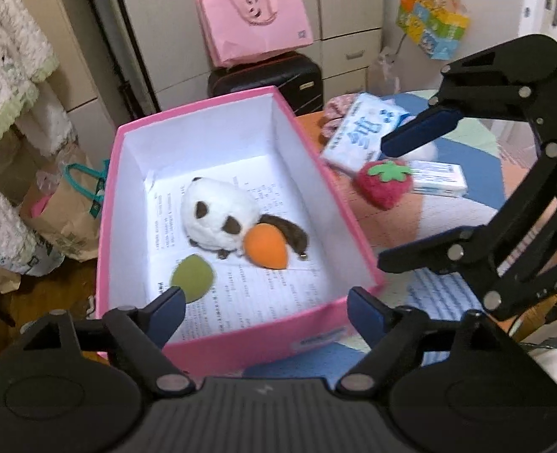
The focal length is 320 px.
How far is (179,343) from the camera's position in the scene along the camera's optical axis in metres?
0.183

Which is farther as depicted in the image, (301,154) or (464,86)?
(301,154)

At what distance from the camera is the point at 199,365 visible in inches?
9.07

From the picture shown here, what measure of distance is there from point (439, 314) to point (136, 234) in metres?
0.338

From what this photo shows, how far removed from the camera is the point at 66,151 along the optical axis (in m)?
0.878

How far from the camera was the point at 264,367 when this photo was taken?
0.272m

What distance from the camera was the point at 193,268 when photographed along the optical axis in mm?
306

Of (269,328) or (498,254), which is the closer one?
(498,254)

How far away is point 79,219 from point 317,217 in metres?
0.842

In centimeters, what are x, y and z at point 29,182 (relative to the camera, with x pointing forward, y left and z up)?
(94.5, 97.8, 16.9)

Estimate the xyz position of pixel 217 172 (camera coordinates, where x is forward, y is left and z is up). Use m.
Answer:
(0.429, 0.085, 0.075)

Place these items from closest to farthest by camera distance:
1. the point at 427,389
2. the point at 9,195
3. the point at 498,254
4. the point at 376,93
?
the point at 427,389 < the point at 498,254 < the point at 9,195 < the point at 376,93

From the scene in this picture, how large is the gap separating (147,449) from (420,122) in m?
0.197

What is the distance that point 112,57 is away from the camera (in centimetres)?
97.8

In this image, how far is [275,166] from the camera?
1.410 feet

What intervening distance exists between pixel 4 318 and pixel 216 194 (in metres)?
1.348

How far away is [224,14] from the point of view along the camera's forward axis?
76.8 cm
